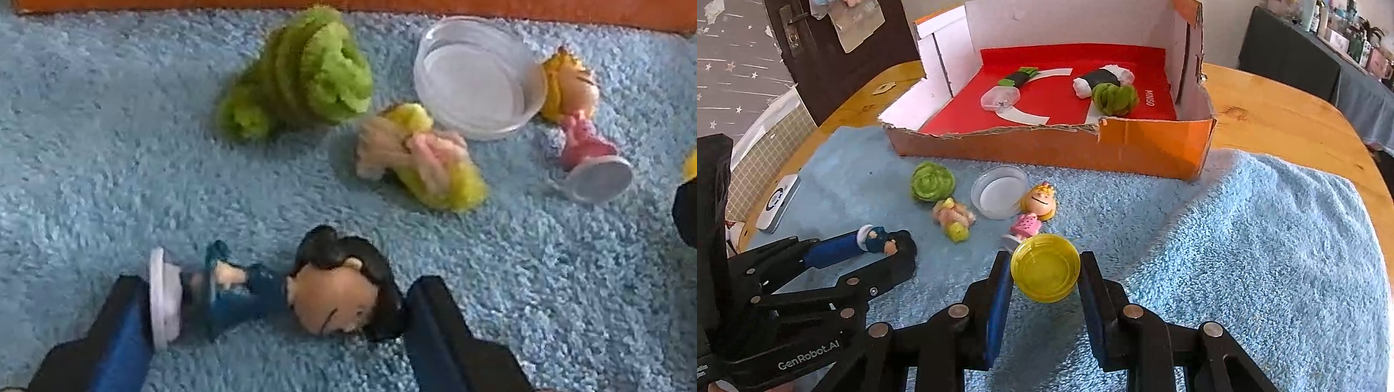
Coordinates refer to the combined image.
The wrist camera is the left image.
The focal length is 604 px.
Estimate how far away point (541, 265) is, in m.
0.143
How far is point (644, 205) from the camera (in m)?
0.159
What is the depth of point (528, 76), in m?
0.177
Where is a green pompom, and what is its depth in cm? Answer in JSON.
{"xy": [303, 81], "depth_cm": 13.7}
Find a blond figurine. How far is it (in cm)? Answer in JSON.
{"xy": [573, 109], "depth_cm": 16.5}
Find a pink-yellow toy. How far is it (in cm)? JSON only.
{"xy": [421, 155], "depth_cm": 14.2}
